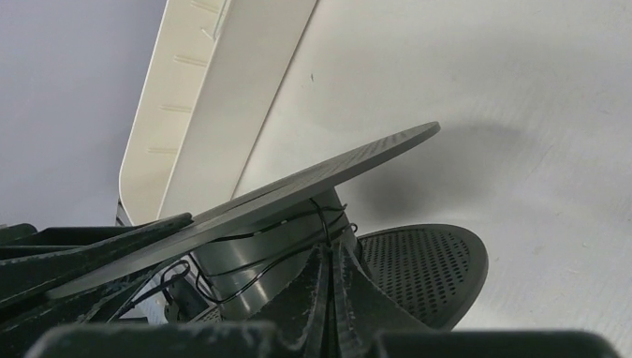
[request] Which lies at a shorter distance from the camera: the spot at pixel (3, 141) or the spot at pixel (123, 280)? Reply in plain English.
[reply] Between the spot at pixel (3, 141) and the spot at pixel (123, 280), the lens is nearest to the spot at pixel (123, 280).
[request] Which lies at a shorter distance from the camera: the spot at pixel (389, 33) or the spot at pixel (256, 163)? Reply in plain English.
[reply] Between the spot at pixel (389, 33) and the spot at pixel (256, 163), the lens is nearest to the spot at pixel (389, 33).
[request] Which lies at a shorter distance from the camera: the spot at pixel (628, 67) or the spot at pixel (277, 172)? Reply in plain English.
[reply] Between the spot at pixel (628, 67) and the spot at pixel (277, 172), the lens is nearest to the spot at pixel (628, 67).
